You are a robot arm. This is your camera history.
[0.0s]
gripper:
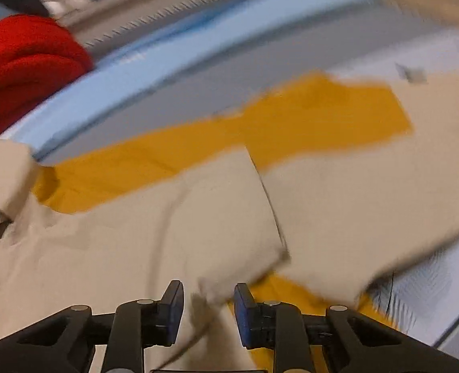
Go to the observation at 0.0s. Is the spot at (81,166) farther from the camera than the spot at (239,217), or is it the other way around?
I think the spot at (81,166).
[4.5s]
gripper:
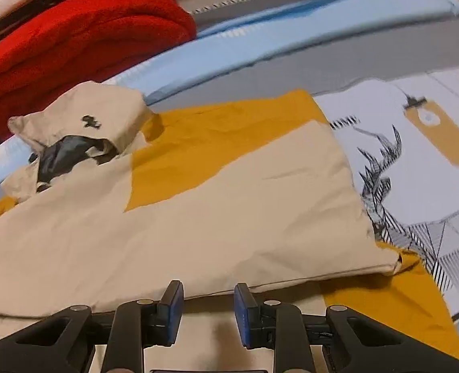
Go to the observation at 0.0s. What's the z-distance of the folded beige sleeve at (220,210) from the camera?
Its depth is about 23.2 cm.
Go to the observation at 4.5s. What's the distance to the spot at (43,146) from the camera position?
41.0 cm, roughly.
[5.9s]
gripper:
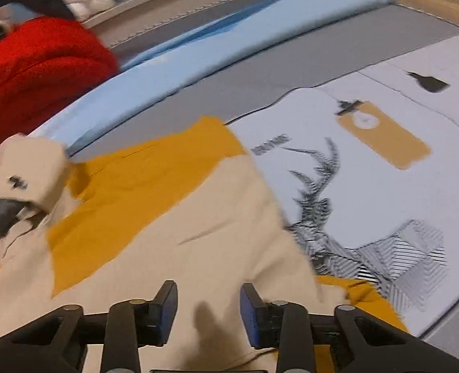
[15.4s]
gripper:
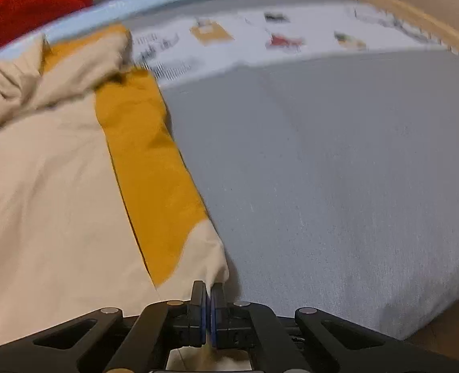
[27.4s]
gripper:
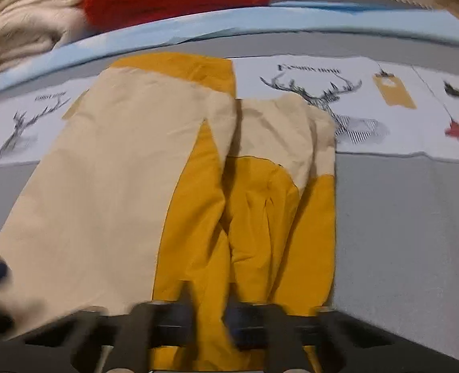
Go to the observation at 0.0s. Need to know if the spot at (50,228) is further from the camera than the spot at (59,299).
yep
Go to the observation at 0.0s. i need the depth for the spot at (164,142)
Approximately 34.3 cm.
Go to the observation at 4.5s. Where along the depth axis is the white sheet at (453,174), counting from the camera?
It's 25.0 cm away.
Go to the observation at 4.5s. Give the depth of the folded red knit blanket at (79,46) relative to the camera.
50.8 cm or so.
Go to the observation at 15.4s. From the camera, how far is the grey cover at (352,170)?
It's roughly 25.7 cm from the lens.
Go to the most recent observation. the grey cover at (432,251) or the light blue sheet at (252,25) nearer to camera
The grey cover is closest.
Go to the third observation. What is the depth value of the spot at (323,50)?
About 49.1 cm.
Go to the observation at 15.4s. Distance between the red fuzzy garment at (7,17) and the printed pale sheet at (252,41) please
I'd say 73.6 cm.
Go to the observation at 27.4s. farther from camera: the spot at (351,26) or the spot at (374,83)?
Looks like the spot at (351,26).
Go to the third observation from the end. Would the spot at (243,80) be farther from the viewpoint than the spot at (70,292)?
yep
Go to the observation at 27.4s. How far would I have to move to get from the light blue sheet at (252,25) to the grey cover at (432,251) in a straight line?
I get 67.9 cm.
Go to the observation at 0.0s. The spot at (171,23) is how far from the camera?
76.0 cm from the camera.
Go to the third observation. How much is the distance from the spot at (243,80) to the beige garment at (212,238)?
I get 32.9 cm.
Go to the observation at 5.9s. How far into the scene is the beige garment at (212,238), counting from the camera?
Estimated at 22.3 cm.
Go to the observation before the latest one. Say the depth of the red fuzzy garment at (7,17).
It's about 59.3 cm away.
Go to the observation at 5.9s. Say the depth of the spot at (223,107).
Depth: 42.3 cm.
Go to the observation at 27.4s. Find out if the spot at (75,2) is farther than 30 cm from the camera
yep
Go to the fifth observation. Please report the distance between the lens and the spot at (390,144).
Around 36.7 cm.
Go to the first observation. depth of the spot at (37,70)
That's 44.4 cm.
